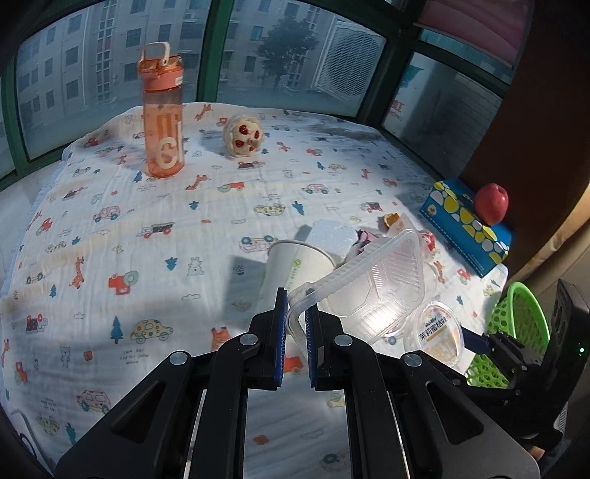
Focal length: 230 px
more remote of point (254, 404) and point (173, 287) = point (173, 287)
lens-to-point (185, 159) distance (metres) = 0.396
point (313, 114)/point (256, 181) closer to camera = point (256, 181)
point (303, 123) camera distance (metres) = 0.632
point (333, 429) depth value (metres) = 0.165
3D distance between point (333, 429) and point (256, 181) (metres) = 0.381
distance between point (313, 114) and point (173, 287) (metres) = 0.685
